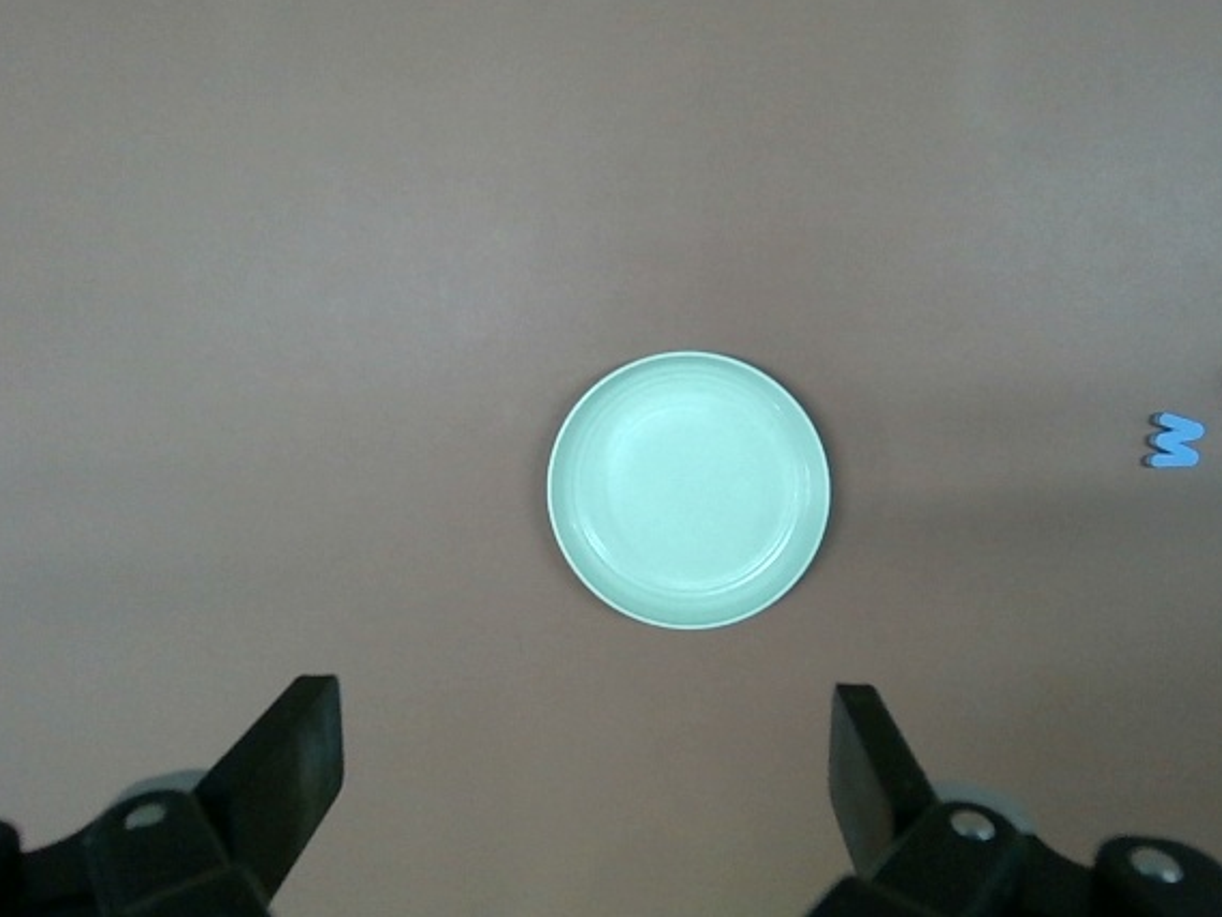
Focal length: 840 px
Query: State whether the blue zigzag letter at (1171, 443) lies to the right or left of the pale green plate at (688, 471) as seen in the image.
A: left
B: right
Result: B
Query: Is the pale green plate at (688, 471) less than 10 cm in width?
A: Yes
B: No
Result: B
